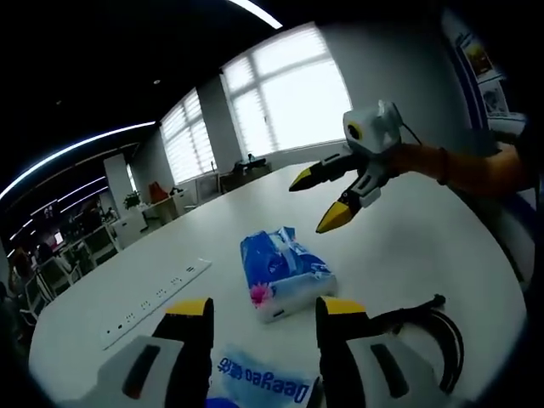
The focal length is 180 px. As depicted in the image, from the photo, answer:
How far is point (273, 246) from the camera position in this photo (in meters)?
0.226

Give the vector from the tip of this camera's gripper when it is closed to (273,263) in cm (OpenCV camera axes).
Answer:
(0.8, 0.8, 7.8)

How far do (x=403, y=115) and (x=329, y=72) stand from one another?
0.953 m

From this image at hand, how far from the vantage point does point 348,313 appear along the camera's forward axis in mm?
78

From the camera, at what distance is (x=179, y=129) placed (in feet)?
10.383

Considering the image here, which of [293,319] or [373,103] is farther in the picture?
[373,103]

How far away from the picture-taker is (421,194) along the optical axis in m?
0.364

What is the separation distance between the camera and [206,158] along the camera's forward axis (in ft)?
9.933

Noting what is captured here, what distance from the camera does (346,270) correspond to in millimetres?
229

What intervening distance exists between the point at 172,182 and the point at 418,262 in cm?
450.9

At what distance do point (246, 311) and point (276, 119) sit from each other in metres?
2.352

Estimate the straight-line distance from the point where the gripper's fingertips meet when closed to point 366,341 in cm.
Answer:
8.4

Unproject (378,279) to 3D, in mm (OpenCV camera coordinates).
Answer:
(145, 85, 190)

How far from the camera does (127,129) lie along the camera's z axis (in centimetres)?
287.8

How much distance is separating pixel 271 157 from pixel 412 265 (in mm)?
2305

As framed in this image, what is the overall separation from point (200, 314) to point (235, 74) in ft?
9.909

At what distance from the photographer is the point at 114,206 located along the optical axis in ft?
11.623

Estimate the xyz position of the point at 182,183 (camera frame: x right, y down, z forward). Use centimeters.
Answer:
(-180.7, -64.5, 342.5)

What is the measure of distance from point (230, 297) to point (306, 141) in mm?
2128

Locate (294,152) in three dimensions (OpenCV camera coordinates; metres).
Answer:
(0.329, -0.766, 2.132)

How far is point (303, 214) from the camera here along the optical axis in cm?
46.8

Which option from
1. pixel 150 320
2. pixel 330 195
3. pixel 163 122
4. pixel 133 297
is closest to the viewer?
pixel 150 320

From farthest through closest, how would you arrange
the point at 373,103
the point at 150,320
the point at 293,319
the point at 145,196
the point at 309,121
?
the point at 145,196
the point at 309,121
the point at 373,103
the point at 150,320
the point at 293,319

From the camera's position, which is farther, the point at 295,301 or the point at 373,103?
the point at 373,103

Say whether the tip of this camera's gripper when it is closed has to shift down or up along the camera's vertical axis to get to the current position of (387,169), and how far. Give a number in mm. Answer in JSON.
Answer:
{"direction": "up", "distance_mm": 110}

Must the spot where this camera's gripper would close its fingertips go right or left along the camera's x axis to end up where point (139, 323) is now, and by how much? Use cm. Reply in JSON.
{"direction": "left", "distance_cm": 21.2}
